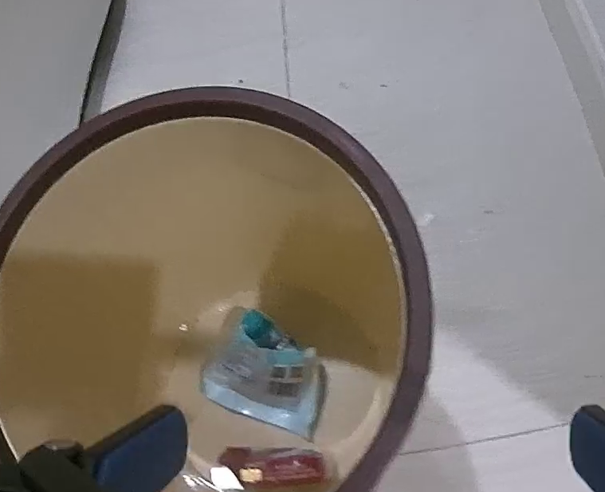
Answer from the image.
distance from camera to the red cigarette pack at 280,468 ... 0.428 m
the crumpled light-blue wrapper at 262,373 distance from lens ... 0.465 m
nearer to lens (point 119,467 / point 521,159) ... point 119,467
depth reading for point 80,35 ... 0.596 m
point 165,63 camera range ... 0.662 m
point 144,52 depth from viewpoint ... 0.674 m
